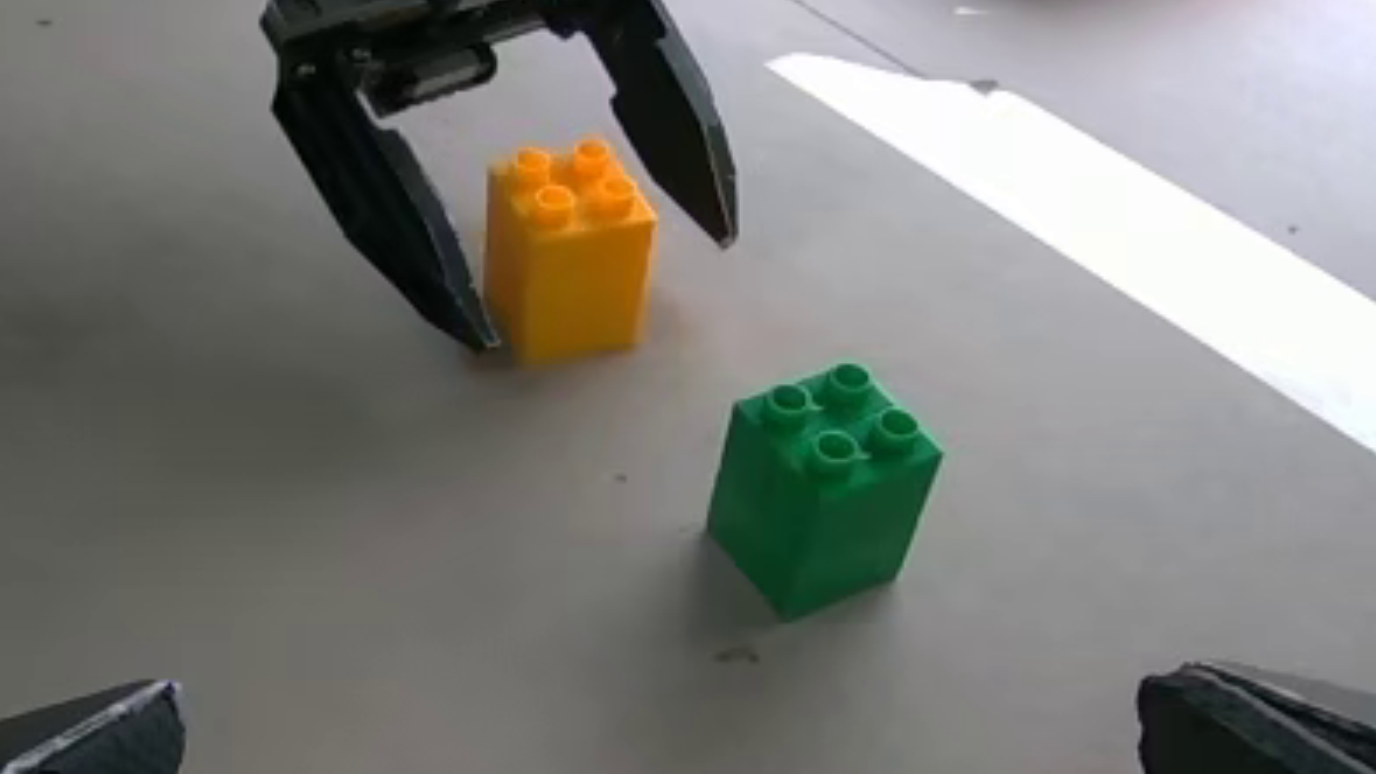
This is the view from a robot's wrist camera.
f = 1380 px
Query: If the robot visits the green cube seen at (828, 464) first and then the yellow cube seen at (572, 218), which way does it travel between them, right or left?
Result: Left.
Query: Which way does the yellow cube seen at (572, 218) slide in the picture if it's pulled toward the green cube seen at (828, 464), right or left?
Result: Right.
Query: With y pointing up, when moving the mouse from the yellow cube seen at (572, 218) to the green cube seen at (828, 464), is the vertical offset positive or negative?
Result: Negative.
